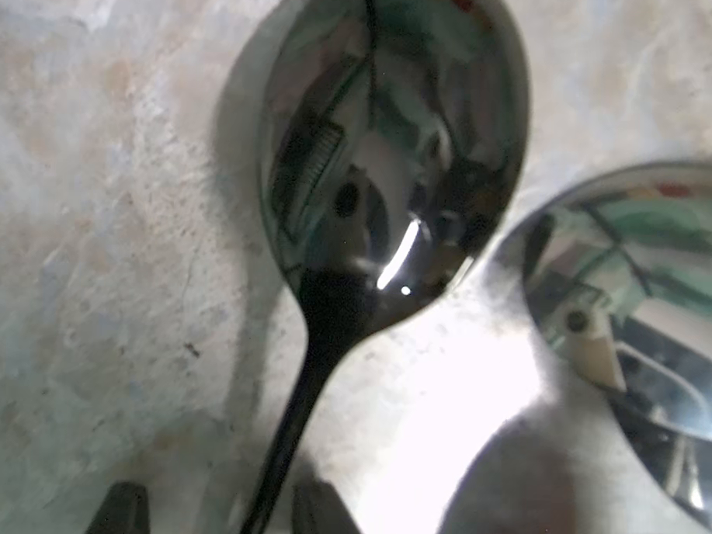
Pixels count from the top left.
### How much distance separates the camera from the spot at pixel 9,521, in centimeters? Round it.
10 centimeters

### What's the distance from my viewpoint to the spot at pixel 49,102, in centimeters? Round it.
8 centimeters

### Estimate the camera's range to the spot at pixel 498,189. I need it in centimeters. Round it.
9 centimeters

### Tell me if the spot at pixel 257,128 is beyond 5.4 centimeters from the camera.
yep

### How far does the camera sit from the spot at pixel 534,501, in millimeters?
113 millimeters

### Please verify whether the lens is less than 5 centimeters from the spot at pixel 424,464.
nope

